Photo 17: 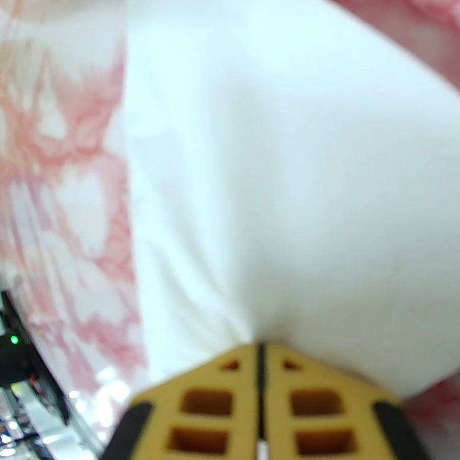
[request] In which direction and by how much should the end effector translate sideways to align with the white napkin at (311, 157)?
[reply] 0.6 centimeters right
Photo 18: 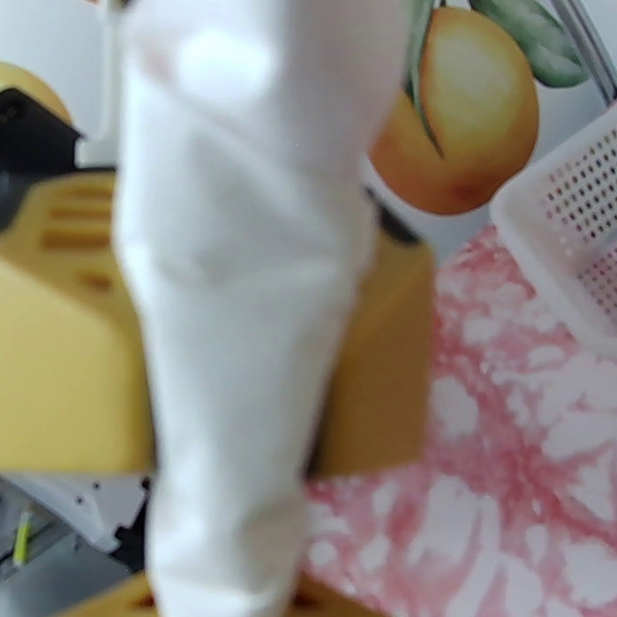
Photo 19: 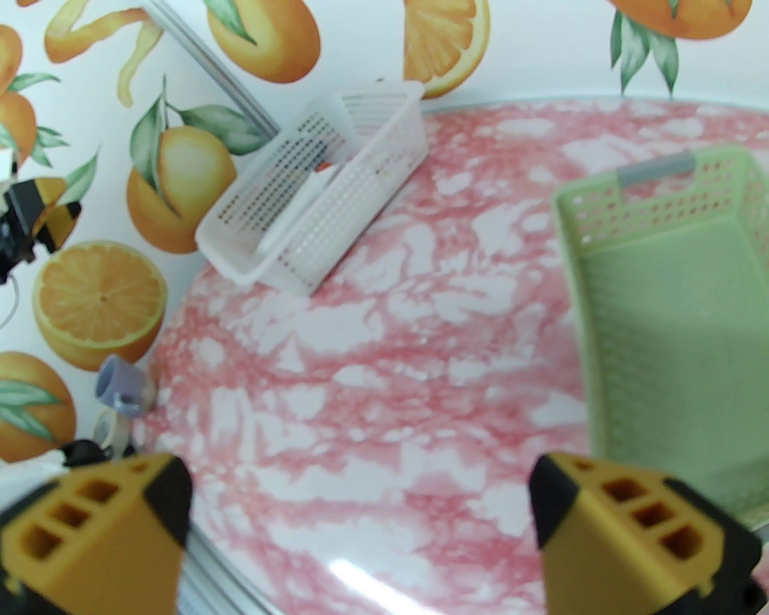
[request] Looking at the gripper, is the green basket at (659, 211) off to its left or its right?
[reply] Right
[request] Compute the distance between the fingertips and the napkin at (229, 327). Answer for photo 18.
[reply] ~6.1 centimeters
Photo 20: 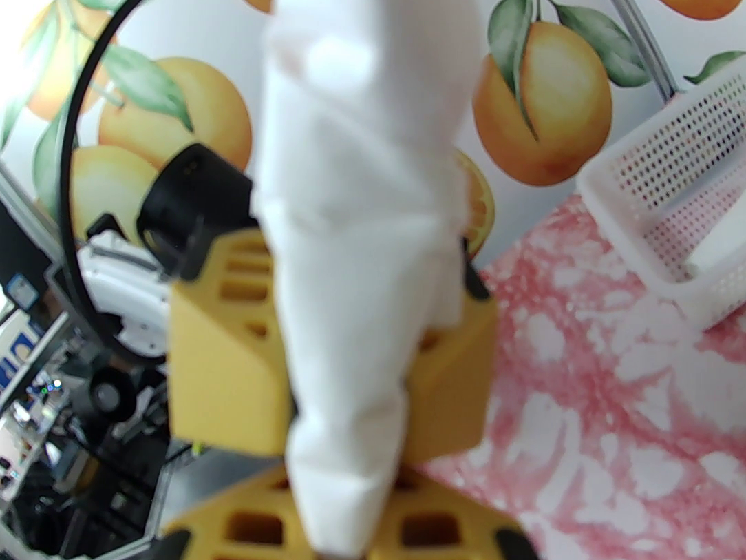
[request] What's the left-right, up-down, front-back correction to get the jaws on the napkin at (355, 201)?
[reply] 0.1 centimeters left, 6.6 centimeters up and 0.7 centimeters back
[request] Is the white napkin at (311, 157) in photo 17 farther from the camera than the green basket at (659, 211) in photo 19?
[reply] No
